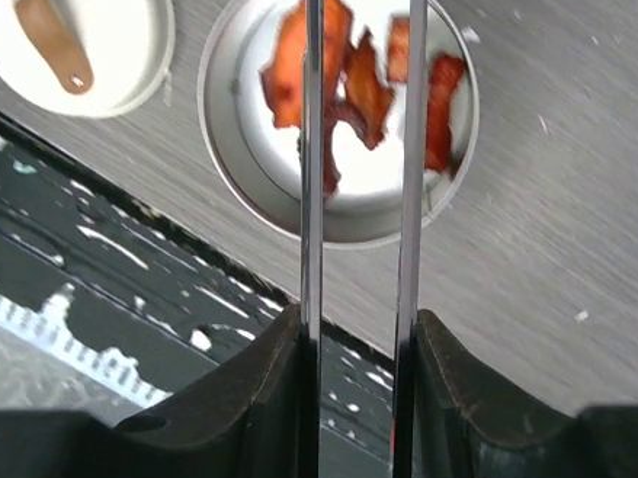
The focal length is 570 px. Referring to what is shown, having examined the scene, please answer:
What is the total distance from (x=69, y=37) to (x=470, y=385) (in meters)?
0.30

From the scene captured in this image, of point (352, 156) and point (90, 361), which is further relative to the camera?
point (90, 361)

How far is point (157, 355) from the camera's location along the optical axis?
40.1 cm

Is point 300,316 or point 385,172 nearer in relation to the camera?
point 300,316

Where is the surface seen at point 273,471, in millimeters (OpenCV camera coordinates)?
(-7, 35, 85)

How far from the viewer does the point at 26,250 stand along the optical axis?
0.39 meters

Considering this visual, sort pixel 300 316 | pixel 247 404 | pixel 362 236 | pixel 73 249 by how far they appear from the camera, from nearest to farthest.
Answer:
pixel 247 404 → pixel 300 316 → pixel 362 236 → pixel 73 249

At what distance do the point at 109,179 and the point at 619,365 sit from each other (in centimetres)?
34.7

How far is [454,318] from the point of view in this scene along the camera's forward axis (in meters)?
0.36

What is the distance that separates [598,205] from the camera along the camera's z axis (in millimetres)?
324

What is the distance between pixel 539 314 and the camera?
0.35m

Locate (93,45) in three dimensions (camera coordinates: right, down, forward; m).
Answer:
(-0.121, -0.104, 0.319)

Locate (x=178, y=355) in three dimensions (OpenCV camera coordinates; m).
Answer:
(-0.096, 0.080, 0.398)

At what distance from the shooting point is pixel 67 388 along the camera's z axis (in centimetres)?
42.1

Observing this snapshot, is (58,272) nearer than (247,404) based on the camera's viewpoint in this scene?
No

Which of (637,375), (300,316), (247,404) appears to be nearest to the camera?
(247,404)

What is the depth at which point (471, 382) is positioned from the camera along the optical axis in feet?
0.30

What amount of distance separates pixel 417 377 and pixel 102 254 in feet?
1.04

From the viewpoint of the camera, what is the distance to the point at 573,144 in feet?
1.03

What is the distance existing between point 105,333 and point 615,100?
354 mm

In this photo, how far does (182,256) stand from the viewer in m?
0.38

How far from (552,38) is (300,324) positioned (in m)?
0.25

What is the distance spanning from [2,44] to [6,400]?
254mm
